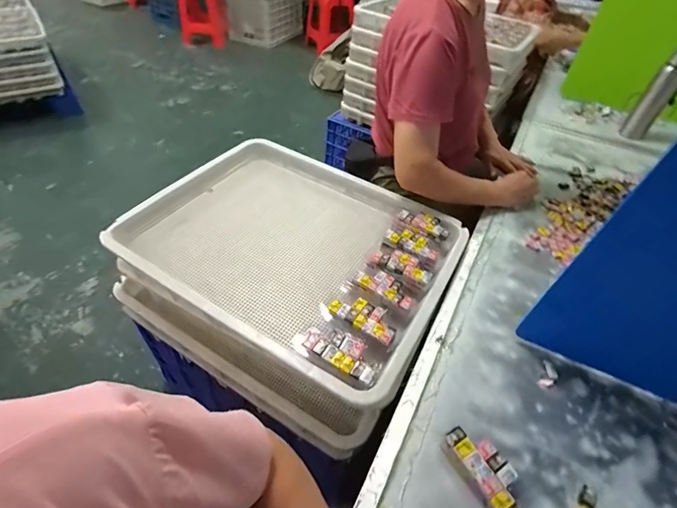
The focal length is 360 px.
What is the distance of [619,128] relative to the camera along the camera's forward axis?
1277mm

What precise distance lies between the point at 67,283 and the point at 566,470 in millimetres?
1780

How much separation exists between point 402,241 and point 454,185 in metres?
0.187

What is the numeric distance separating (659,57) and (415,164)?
108.4cm

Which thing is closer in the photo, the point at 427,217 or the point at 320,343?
the point at 320,343

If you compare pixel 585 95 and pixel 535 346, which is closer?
pixel 535 346

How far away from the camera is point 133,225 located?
0.765m

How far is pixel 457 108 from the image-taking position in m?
0.841

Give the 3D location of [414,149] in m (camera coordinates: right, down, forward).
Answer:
(0.161, -0.221, 0.758)

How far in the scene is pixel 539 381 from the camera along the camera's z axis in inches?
22.73

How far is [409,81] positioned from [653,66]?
110.0 cm

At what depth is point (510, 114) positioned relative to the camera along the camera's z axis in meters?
1.872

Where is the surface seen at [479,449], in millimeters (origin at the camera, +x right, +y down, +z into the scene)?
(190, 262, 480)

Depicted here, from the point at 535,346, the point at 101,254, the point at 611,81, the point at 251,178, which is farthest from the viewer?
the point at 101,254

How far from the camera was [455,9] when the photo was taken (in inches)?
27.45

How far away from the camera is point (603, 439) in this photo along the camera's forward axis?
52.2 centimetres

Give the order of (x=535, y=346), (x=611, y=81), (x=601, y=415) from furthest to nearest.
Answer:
(x=611, y=81), (x=535, y=346), (x=601, y=415)

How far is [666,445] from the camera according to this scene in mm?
523

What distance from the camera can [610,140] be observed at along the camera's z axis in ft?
4.043

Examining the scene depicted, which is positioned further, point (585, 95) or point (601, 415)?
point (585, 95)

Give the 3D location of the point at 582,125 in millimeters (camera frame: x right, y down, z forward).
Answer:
(883, -463, 1288)

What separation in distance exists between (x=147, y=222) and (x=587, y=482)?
2.941 ft

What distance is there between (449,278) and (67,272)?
1.580 metres
